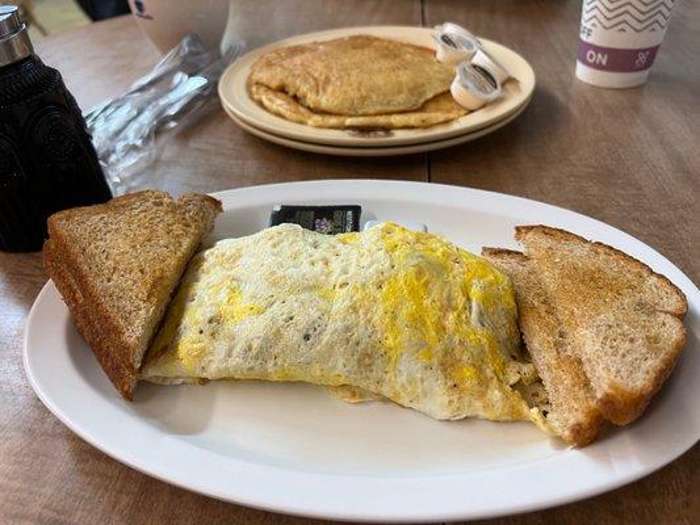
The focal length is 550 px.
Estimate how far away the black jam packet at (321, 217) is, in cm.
31.4
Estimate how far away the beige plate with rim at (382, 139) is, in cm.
40.1
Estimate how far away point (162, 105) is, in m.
0.453
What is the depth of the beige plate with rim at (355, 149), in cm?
37.8
